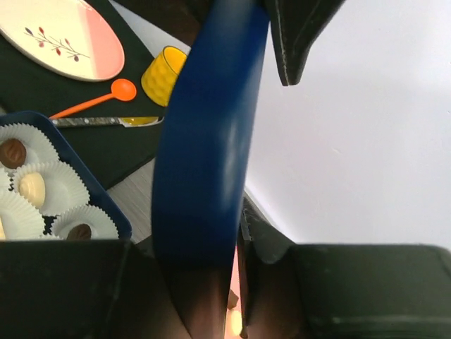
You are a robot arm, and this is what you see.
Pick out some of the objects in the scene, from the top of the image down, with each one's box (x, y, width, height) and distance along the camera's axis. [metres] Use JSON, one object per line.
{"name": "dark green placemat", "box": [0, 0, 164, 189], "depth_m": 0.406}
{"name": "pink and white plate", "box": [0, 0, 125, 81], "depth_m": 0.449}
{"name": "yellow cup", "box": [141, 46, 46, 61], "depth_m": 0.509}
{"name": "orange spoon", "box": [50, 78, 87, 41], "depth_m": 0.478}
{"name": "dark blue tray", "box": [0, 111, 132, 128], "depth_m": 0.328}
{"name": "knife", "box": [51, 117, 112, 11], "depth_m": 0.491}
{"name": "white paper cup", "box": [0, 124, 59, 49], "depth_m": 0.323}
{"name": "brown chocolate candy", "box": [0, 138, 27, 31], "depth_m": 0.303}
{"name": "white paper cup", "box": [12, 162, 77, 54], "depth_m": 0.318}
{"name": "white paper cup", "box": [0, 167, 12, 23], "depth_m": 0.276}
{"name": "white chocolate candy", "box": [19, 172, 26, 36], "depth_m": 0.292}
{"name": "white paper cup", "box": [0, 190, 45, 50], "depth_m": 0.274}
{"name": "white paper cup", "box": [51, 206, 67, 33], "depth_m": 0.330}
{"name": "brown chocolate candy", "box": [66, 224, 26, 16], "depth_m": 0.317}

